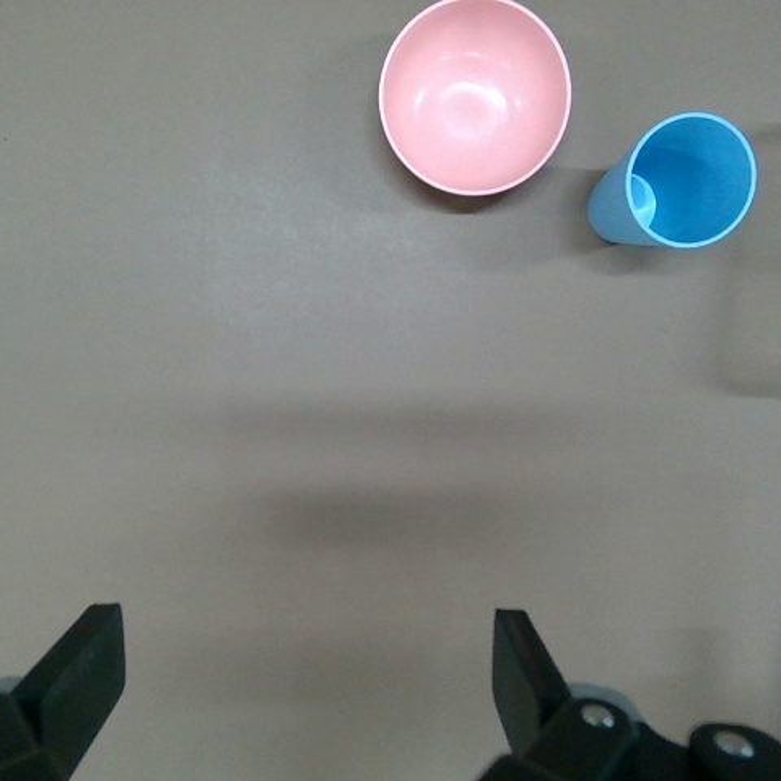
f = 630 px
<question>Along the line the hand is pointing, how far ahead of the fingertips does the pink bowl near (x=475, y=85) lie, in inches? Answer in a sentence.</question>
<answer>To be level with the pink bowl near (x=475, y=85), the gripper must still advance 13.2 in.</answer>
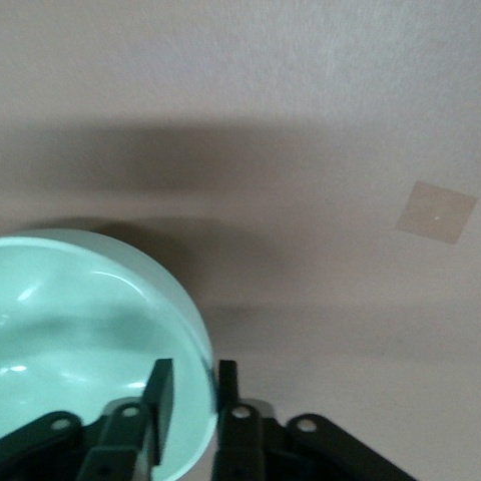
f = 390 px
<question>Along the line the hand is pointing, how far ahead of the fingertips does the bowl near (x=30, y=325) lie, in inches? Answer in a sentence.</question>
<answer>To be level with the bowl near (x=30, y=325), the gripper must still advance 1.5 in.</answer>
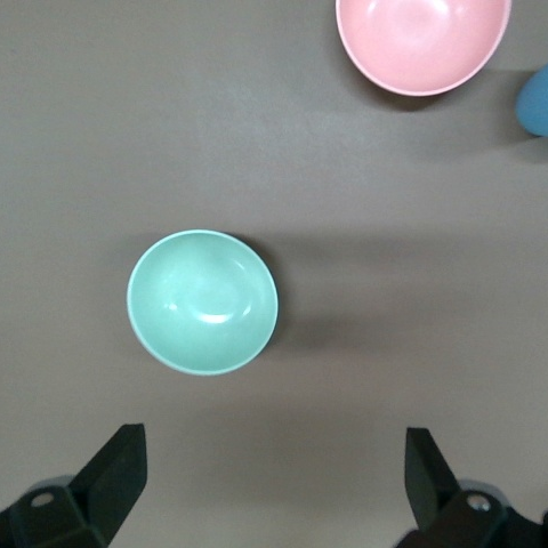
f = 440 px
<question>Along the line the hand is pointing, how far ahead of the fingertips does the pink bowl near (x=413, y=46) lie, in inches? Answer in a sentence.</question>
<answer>To be level with the pink bowl near (x=413, y=46), the gripper must still advance 9.6 in.</answer>
